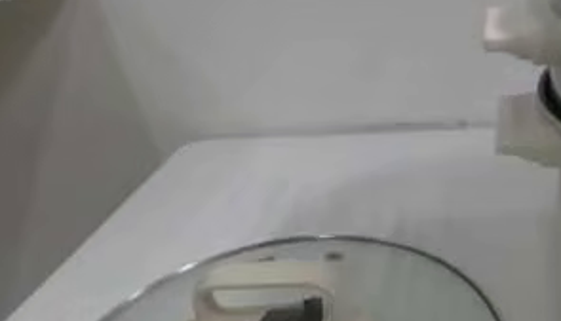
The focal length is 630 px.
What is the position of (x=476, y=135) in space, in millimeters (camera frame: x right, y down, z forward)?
(217, -28, 668)

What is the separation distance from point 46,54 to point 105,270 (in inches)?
13.72

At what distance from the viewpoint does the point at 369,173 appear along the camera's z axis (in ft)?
2.05

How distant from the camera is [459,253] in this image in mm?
469

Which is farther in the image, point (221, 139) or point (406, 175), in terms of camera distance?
point (221, 139)

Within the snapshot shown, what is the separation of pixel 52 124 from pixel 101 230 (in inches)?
10.49

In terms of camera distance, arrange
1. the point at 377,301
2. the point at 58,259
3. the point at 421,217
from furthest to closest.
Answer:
1. the point at 58,259
2. the point at 421,217
3. the point at 377,301

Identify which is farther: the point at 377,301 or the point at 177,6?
the point at 177,6

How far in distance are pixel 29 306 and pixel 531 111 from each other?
390 mm

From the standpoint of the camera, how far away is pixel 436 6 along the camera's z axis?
0.66 meters

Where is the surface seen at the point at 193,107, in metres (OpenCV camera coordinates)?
(-0.097, -0.062, 0.773)

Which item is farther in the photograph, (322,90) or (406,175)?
(322,90)

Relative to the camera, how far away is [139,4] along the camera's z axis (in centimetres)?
73.9

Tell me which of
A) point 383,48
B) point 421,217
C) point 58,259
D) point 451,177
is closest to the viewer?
point 421,217

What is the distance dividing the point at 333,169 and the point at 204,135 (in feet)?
0.66

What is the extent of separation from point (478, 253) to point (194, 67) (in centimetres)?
41.9

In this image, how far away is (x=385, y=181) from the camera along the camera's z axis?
60.5cm

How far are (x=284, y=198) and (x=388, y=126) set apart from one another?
0.18 meters

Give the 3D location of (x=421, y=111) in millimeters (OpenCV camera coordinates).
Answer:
(163, -57, 707)

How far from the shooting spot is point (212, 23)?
728mm

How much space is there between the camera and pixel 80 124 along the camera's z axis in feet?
2.67

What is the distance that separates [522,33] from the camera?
30.8 cm

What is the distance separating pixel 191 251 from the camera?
544 millimetres
